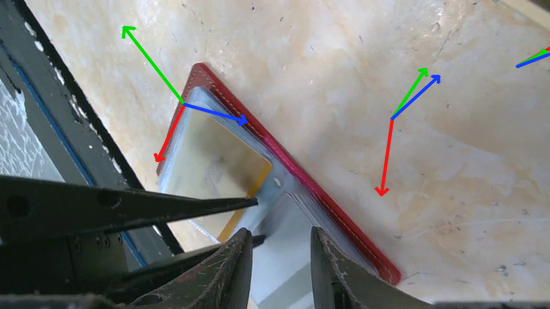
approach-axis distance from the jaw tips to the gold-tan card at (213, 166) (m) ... 0.063
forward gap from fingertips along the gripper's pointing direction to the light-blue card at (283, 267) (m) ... 0.010
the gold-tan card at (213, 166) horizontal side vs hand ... left
